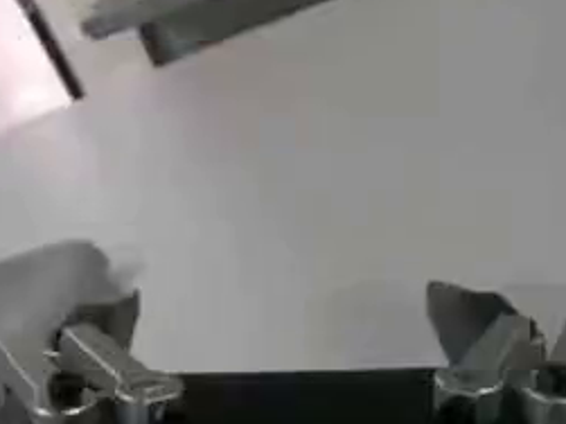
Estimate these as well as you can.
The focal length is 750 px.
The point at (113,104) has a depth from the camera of 57.6cm.
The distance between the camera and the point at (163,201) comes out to 41.8cm.
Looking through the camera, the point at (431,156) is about 35.0cm away.
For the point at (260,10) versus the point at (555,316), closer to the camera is the point at (555,316).
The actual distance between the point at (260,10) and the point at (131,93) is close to 95.2cm.
